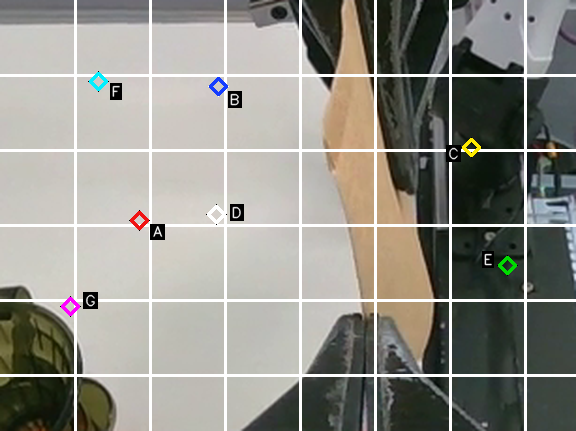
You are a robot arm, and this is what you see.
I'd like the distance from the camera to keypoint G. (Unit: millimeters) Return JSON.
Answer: {"value_mm": 649}
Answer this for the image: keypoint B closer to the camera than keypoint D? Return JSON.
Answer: {"value": false}
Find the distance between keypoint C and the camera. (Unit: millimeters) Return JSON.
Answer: {"value_mm": 623}
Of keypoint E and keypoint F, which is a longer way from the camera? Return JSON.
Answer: {"value": "keypoint F"}
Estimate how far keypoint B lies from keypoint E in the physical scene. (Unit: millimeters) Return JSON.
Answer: {"value_mm": 364}
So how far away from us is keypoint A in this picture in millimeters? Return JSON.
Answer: {"value_mm": 699}
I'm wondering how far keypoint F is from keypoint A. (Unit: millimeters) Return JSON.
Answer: {"value_mm": 204}
